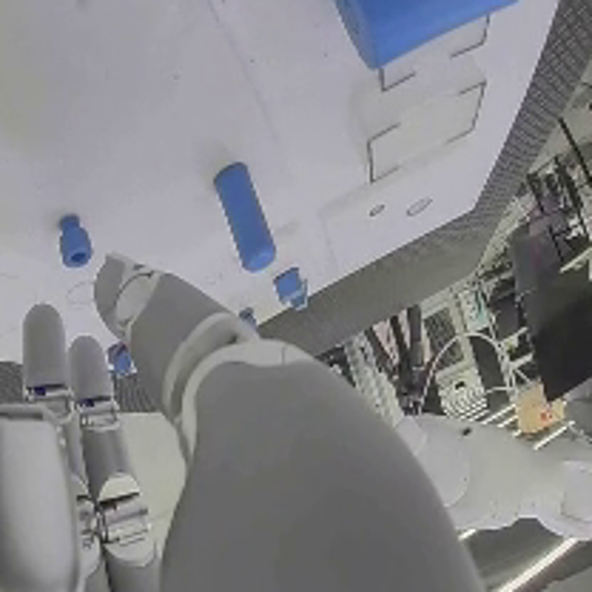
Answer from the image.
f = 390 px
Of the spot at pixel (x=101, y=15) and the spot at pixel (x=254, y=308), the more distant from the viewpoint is the spot at pixel (x=254, y=308).
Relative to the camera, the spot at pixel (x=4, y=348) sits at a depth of 20 centimetres.
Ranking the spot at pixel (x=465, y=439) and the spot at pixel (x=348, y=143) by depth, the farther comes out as the spot at pixel (x=465, y=439).
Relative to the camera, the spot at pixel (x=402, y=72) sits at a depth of 17 centimetres.
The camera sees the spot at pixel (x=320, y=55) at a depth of 16 centimetres.
